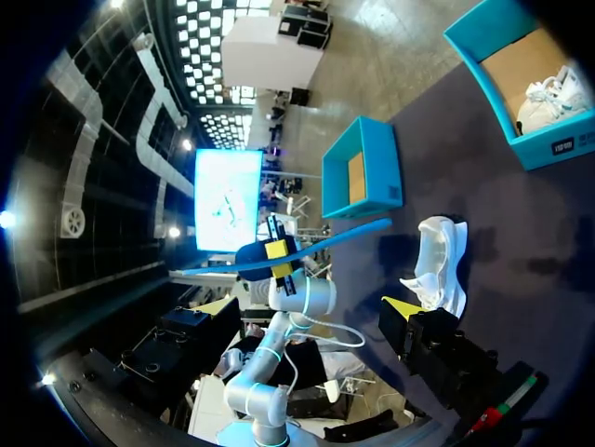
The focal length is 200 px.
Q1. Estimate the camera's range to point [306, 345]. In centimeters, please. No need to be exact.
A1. 115cm

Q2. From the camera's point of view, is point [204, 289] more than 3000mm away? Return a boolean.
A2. true

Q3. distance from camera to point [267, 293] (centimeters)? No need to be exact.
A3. 326cm

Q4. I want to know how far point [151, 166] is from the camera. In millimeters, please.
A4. 4242mm

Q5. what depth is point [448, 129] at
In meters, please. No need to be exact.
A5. 0.37m

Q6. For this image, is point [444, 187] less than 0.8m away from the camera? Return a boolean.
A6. true

